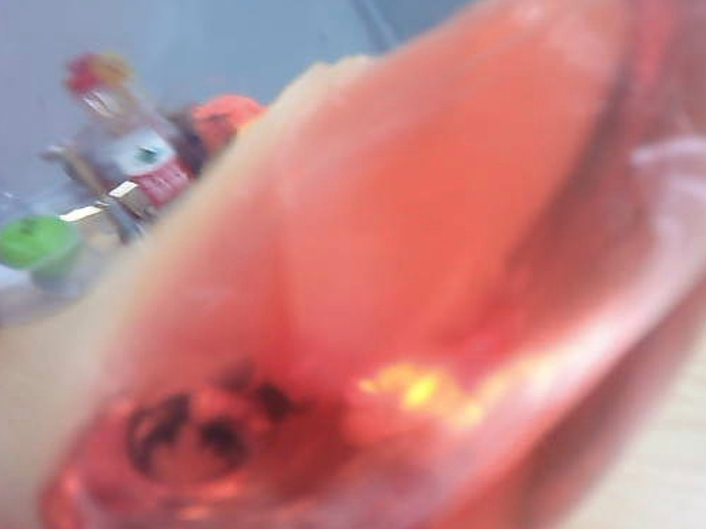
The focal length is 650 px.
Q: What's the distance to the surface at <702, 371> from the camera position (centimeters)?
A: About 30.8 cm
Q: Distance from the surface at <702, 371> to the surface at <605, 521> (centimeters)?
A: About 9.2 cm
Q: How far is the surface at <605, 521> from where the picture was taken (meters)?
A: About 0.269 m
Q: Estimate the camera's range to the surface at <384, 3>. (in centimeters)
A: About 243.8 cm
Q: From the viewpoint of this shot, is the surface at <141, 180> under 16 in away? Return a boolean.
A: False
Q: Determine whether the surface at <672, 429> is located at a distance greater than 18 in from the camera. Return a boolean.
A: False
